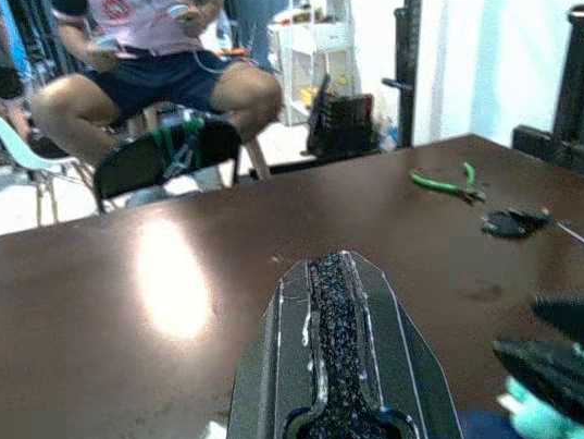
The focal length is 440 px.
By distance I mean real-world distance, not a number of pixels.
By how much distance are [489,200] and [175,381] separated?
0.500 m

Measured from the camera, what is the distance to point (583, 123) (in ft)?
3.328

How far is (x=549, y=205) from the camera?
2.012 ft

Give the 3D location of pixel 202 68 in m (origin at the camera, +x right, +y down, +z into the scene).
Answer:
(-0.251, -0.426, 1.236)

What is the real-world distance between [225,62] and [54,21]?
1.497ft

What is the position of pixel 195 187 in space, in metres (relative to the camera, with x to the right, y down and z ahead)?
(-0.243, -0.079, 1.104)

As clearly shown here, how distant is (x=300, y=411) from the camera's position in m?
0.065

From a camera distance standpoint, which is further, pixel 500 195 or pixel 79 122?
pixel 79 122

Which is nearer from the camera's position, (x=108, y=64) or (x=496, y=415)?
(x=496, y=415)

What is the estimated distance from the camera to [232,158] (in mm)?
1102

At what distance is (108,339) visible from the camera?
0.444m

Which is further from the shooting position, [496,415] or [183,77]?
[183,77]

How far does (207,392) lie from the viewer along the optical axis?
0.368 meters

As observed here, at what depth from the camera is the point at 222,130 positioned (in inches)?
41.15

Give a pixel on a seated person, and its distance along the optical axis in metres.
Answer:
(161, 51), 1.183 metres

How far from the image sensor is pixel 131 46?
1149 millimetres

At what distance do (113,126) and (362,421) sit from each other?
4.073 ft
